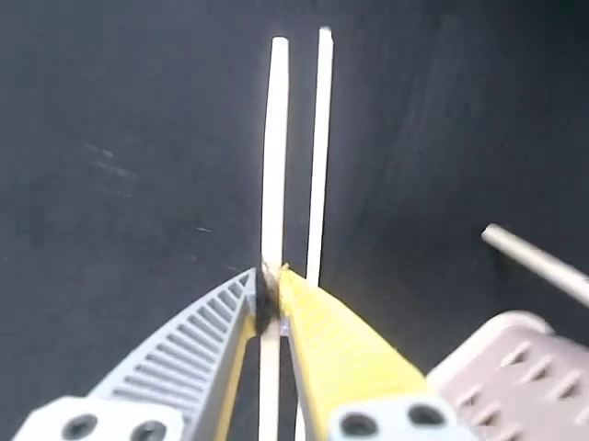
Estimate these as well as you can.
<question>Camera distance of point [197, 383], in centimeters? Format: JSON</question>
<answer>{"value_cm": 8.5}</answer>
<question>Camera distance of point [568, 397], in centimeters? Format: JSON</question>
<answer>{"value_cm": 14.3}</answer>
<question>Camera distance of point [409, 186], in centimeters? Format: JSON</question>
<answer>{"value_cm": 19.5}</answer>
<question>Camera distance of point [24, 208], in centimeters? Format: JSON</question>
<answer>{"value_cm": 19.7}</answer>
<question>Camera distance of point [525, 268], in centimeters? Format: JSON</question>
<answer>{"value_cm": 19.7}</answer>
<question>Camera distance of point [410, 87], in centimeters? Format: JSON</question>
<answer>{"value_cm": 19.2}</answer>
